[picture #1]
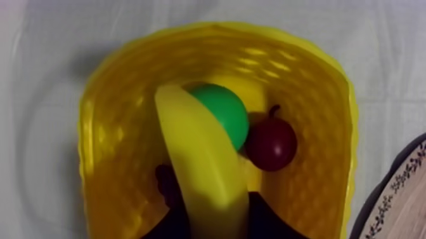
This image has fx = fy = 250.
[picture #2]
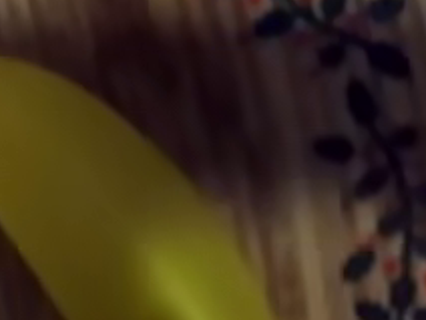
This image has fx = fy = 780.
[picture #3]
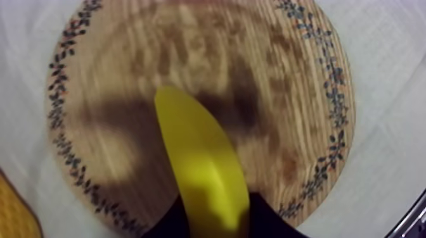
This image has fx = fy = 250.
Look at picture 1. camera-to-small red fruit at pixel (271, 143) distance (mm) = 213
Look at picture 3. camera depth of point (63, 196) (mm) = 260
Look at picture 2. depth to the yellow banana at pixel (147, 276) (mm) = 141
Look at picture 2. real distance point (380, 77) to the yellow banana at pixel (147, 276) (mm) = 61
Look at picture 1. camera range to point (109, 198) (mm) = 184
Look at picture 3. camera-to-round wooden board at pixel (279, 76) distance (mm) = 227
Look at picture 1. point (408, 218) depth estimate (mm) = 242
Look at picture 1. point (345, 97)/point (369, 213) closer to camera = point (345, 97)
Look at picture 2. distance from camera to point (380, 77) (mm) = 155
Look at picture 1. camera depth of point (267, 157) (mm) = 214
